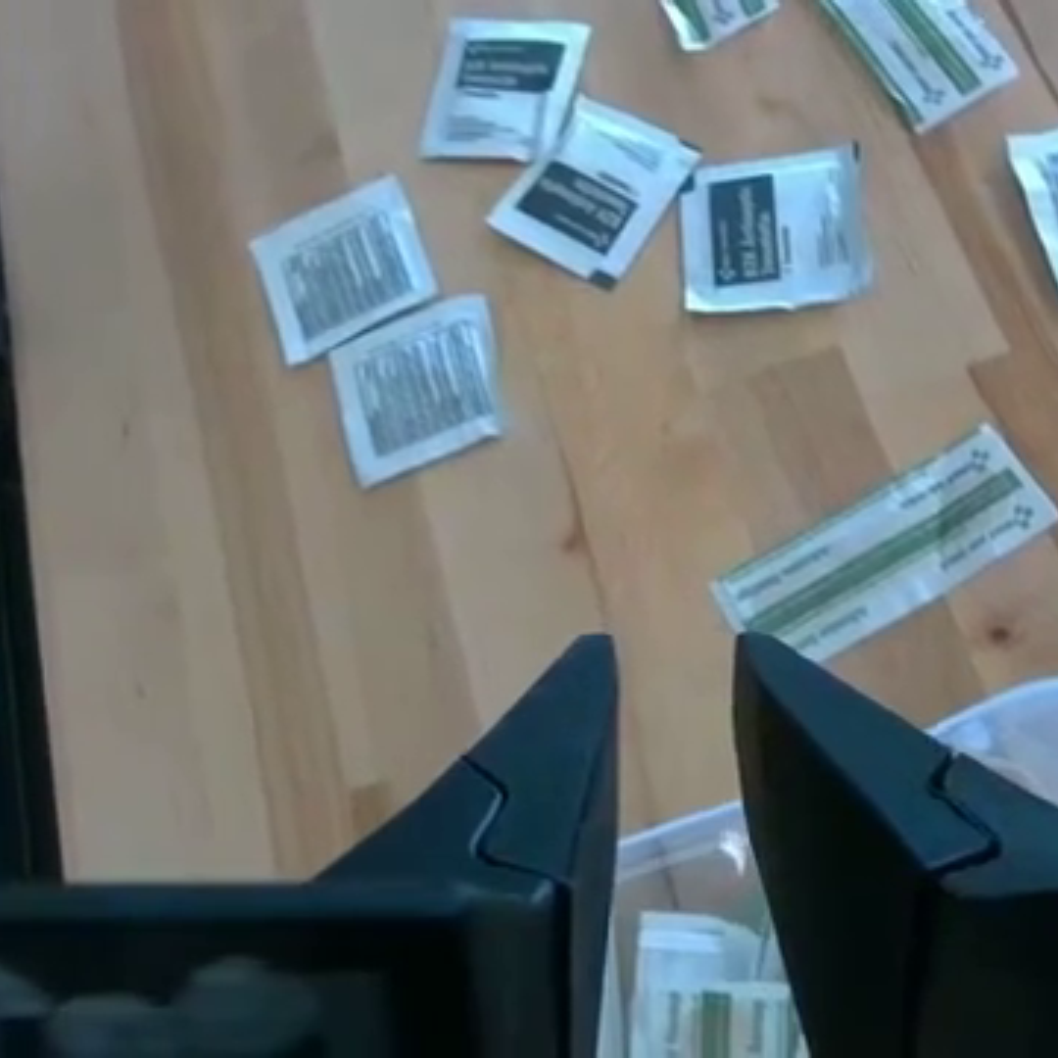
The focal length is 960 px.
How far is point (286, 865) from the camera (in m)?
0.28
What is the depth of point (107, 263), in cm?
35.0
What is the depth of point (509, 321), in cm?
30.7
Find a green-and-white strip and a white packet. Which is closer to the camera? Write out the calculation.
Green-and-white strip: pixel (965, 509), depth ≈ 26.1 cm
White packet: pixel (586, 204), depth ≈ 31.0 cm
Comparison: 26.1 < 31.0
Closer: green-and-white strip
